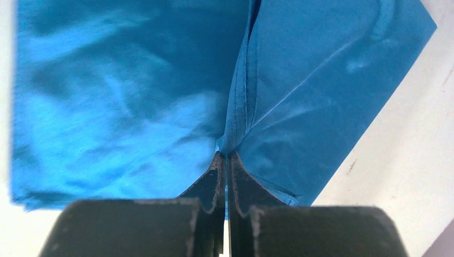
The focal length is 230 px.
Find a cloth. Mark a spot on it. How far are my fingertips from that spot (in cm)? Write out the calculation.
Where the fingertips would meet: pixel (226, 154), depth: about 14.9 cm
Cloth: pixel (161, 81), depth: about 16.9 cm
Ahead = object depth - fingertip depth = 16.9 - 14.9 = 2.0 cm
Right of the fingertips: about -4.8 cm
Down from the fingertips: about -5.1 cm
Straight-line distance = sqrt(ahead^2 + right^2 + down^2) = sqrt(2.0^2 + (-4.8)^2 + (-5.1)^2) = 7.3 cm
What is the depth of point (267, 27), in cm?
17.3
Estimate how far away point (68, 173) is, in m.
0.181
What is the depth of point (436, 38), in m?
0.223
